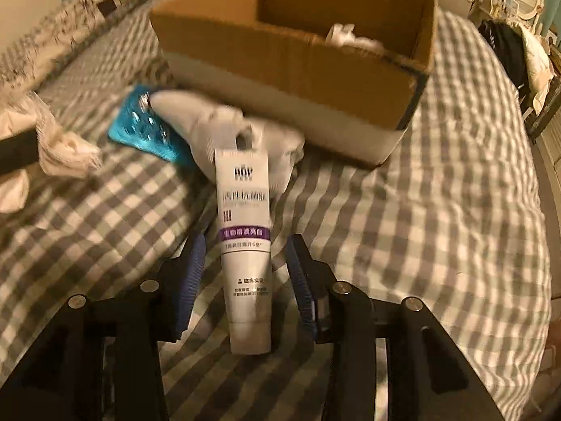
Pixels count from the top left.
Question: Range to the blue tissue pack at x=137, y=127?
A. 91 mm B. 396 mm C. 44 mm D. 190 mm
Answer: D. 190 mm

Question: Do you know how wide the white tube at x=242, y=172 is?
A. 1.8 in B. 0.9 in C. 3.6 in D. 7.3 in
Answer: B. 0.9 in

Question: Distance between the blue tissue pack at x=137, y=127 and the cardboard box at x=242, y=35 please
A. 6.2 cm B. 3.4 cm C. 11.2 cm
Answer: C. 11.2 cm

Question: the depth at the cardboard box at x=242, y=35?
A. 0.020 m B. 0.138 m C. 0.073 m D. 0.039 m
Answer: B. 0.138 m

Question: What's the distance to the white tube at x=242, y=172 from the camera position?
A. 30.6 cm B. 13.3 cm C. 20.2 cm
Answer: B. 13.3 cm

